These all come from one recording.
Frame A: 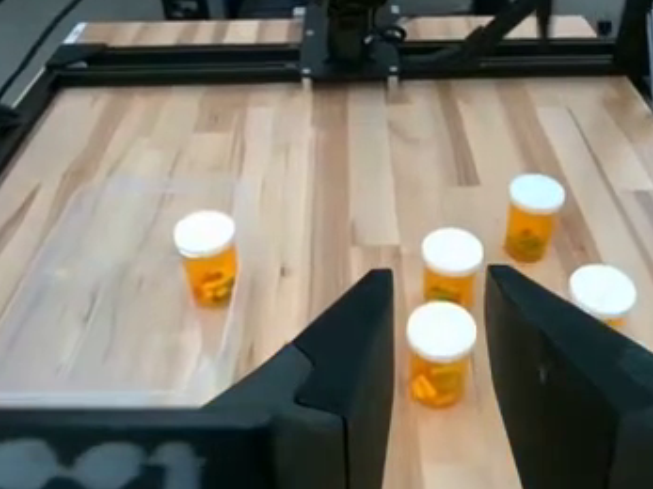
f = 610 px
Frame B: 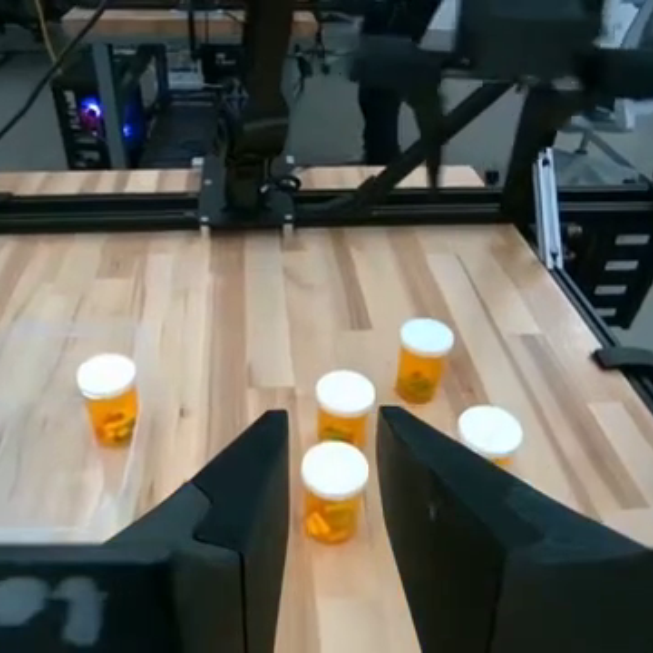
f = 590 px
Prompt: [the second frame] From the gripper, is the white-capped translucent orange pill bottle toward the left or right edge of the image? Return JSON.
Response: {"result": "left"}

